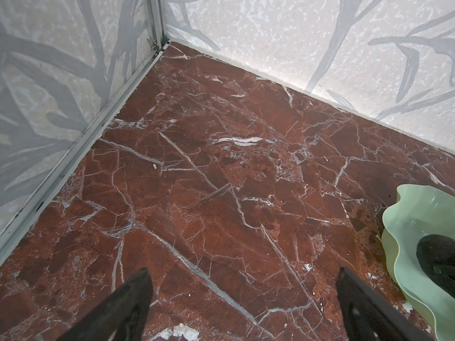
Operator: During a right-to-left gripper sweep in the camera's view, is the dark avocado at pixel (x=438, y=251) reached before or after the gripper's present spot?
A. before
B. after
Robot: A
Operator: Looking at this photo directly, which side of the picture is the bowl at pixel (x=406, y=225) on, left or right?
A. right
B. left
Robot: A
